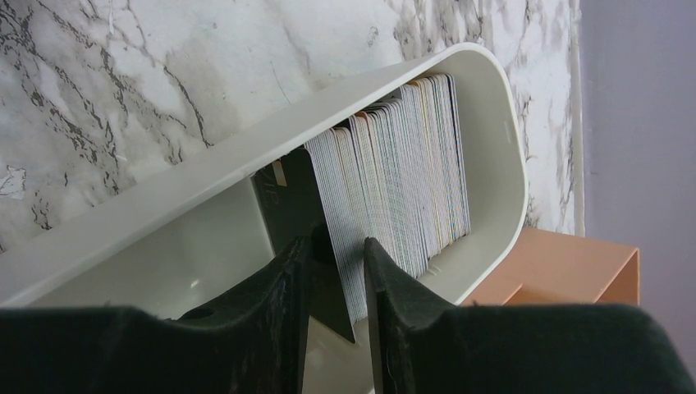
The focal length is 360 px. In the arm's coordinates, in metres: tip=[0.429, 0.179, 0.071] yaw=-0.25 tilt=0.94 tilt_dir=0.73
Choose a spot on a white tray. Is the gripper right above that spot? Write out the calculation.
White tray: at (160, 248)
Spot straight below the gripper: (337, 244)
Gap right in the picture ≈ -0.059 m
Gap up in the picture ≈ -0.003 m
Picture right, in the arm's axes = (cos(yaw), sin(yaw)) = (cos(-0.25), sin(-0.25)) = (0.969, -0.247)
Picture up, in the arm's axes = (-sin(yaw), cos(yaw)) = (0.247, 0.969)
Move = gap right · picture right + gap up · picture up = -0.059 · (0.969, -0.247) + (-0.003) · (0.247, 0.969) = (-0.058, 0.012) m
Target = tip + move = (0.429, 0.179) + (-0.058, 0.012) = (0.371, 0.191) m
Length of the move = √((-0.058)² + 0.012²) = 0.059 m
Lined up (within 0.02 m)? 0.059 ≥ 0.02, so no
